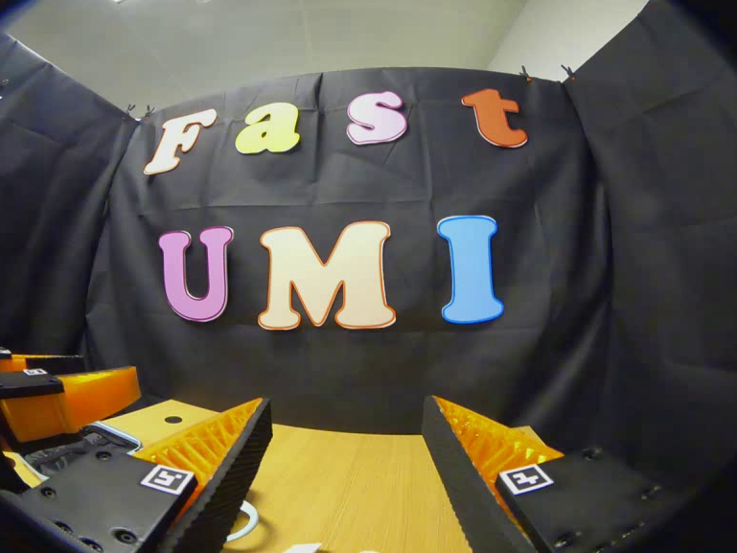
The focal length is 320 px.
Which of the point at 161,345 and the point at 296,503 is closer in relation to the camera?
the point at 296,503

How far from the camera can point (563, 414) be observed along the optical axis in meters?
0.684

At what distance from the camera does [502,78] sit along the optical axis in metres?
0.854

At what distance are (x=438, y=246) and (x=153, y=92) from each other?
351.9 centimetres

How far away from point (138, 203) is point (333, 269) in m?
0.842

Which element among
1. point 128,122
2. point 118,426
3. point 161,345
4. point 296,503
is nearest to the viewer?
point 296,503

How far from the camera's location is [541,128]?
2.578ft

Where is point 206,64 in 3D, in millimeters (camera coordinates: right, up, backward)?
(-1481, 2274, -1903)

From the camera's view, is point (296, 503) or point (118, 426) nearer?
point (296, 503)

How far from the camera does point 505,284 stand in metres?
0.750

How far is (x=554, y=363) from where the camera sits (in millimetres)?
711

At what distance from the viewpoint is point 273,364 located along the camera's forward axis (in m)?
0.792

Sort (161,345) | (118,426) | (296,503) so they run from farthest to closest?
(161,345)
(118,426)
(296,503)

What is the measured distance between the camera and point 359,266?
0.807m

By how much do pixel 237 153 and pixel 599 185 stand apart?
119.3 cm

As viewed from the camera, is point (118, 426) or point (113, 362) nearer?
point (118, 426)

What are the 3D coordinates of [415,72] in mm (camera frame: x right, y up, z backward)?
(194, 880, -916)

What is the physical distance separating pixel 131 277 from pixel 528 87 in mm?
1654

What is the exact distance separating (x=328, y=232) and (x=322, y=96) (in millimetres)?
631

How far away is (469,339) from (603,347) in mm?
439

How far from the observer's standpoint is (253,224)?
33.18 inches

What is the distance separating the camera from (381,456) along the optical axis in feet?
1.970

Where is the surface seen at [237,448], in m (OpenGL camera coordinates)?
(-0.048, -0.074, -0.091)
